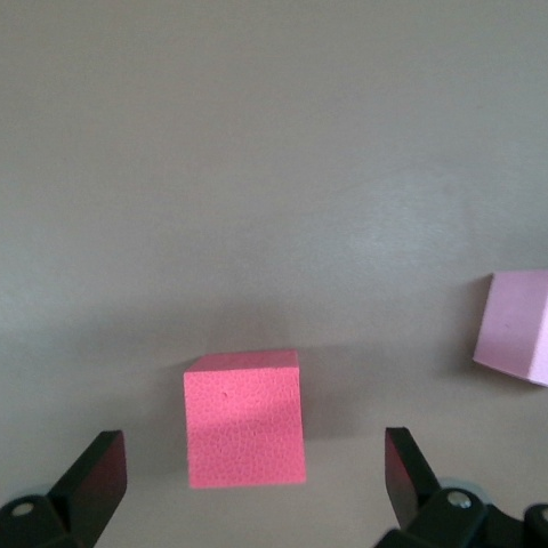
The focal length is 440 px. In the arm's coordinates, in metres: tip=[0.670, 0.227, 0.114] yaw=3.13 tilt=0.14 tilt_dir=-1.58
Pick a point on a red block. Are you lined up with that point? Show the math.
Red block: at (242, 396)
Where the gripper would land: (262, 396)
Gap right in the image ≈ -0.010 m
Gap up in the image ≈ 0.001 m
Image right, in the arm's axes = (cos(yaw), sin(yaw)) = (cos(3.13), sin(3.13)) = (-1.000, 0.012)
Image up, in the arm's axes = (-sin(yaw), cos(yaw)) = (-0.012, -1.000)
Move = gap right · image right + gap up · image up = -0.010 · (-1.000, 0.012) + 0.001 · (-0.012, -1.000) = (0.010, -0.001) m
Goal = tip + move = (0.670, 0.227) + (0.010, -0.001) = (0.680, 0.226) m
Length of the move = √(0.010² + (-0.001)²) = 0.010 m
Lined up (within 0.02 m)? 0.010 < 0.02, so yes
